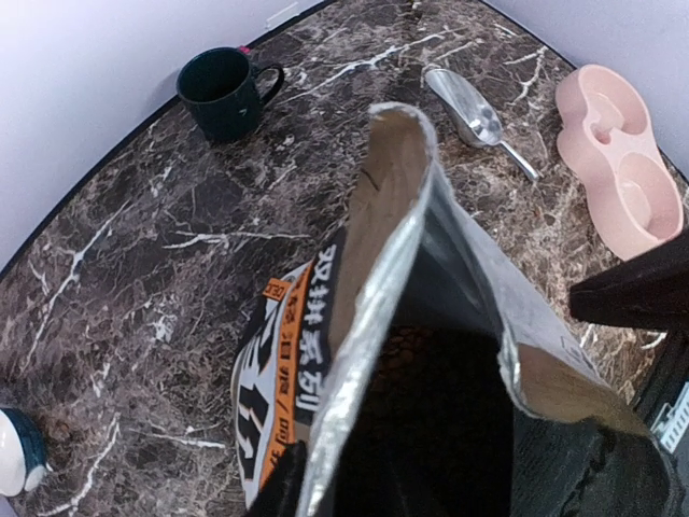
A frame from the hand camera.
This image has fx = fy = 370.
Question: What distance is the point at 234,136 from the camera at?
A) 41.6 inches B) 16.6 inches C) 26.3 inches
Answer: B

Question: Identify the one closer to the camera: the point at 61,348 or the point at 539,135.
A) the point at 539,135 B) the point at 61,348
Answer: B

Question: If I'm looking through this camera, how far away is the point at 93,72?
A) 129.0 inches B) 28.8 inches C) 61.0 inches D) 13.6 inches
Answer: D

